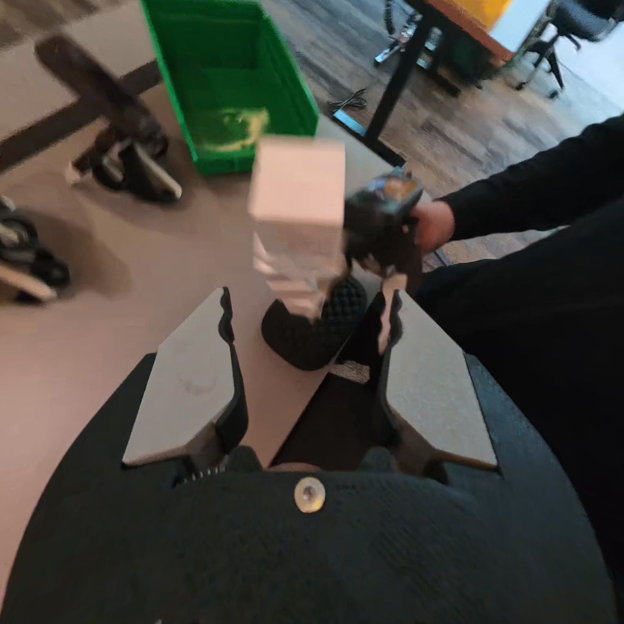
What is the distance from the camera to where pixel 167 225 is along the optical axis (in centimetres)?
42.1

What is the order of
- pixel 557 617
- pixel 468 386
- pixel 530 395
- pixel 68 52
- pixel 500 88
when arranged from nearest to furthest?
pixel 557 617 < pixel 468 386 < pixel 530 395 < pixel 68 52 < pixel 500 88

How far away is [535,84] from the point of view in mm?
2427

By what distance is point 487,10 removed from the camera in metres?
1.009

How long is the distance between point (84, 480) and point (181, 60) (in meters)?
0.726

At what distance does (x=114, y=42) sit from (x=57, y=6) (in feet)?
5.957

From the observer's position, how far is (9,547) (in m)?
0.274

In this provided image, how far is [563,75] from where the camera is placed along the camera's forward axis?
101.93 inches

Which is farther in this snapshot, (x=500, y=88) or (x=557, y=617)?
(x=500, y=88)

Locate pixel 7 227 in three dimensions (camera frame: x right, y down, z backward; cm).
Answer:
(-37.8, -10.4, -32.5)

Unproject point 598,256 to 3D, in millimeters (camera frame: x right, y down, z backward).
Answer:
(247, -48, -226)

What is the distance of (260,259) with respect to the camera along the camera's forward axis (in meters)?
0.229

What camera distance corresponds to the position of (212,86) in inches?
20.64

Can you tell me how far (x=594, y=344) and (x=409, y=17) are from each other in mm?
3273

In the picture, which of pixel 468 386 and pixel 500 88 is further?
pixel 500 88

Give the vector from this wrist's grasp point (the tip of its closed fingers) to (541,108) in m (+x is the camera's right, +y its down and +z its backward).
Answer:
(2.047, -1.800, -2.185)

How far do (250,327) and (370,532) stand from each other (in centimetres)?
37.5

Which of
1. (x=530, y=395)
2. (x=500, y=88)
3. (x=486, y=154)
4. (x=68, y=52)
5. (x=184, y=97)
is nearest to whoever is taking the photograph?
(x=530, y=395)

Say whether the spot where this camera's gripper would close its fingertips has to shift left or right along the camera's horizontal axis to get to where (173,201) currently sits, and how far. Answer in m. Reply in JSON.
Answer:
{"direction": "left", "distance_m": 0.229}

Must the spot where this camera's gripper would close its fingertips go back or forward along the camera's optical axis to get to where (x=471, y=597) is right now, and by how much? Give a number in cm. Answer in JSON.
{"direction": "back", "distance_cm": 11.4}

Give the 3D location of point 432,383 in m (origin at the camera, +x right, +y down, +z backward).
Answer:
(0.036, 0.021, -0.078)

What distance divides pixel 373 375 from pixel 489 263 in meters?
0.218

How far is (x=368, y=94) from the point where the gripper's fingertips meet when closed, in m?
2.305

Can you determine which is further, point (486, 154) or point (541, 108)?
point (541, 108)

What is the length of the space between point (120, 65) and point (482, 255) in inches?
73.42

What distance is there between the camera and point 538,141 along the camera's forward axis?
2.182m

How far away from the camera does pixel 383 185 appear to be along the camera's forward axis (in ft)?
0.686
